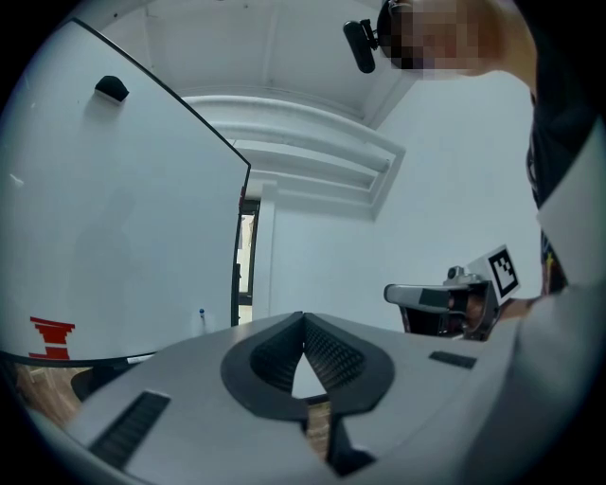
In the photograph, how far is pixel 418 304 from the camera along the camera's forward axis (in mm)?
130

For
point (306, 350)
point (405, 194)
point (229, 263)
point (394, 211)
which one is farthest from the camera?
point (394, 211)

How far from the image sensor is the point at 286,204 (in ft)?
3.628

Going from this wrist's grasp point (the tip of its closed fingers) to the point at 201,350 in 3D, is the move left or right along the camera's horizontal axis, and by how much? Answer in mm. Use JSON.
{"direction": "left", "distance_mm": 58}

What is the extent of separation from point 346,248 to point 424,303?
104.2 cm

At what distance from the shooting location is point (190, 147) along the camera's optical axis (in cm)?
41.0

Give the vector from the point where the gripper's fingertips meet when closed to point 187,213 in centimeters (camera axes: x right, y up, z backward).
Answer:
(-41.9, 15.4, -31.5)

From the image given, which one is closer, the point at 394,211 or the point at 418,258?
the point at 418,258

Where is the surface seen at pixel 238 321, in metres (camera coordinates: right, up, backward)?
(-0.307, -0.384, -0.600)

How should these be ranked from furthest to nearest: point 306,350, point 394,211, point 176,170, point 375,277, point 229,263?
1. point 375,277
2. point 394,211
3. point 229,263
4. point 176,170
5. point 306,350

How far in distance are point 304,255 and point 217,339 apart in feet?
3.234

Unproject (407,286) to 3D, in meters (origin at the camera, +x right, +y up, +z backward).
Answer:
(0.127, -0.054, -0.145)

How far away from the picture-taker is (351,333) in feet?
0.238

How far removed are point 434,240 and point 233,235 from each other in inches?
45.37

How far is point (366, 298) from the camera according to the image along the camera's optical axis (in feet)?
3.552

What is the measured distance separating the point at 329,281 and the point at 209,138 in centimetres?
113.2

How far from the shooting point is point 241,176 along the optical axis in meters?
0.698

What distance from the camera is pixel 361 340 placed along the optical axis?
64mm

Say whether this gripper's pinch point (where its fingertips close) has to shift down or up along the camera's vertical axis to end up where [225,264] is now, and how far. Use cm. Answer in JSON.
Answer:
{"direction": "down", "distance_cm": 4.9}

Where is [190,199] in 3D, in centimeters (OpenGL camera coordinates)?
(-41.0, 15.6, -43.7)

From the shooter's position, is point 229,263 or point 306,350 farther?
point 229,263

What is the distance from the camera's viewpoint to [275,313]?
90.6 cm

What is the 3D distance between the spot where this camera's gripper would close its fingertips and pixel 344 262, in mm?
1058

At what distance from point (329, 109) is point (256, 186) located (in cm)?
149.0

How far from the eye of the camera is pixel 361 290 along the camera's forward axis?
108.8 cm

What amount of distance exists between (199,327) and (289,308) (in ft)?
2.012

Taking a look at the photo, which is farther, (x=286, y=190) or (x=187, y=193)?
(x=286, y=190)
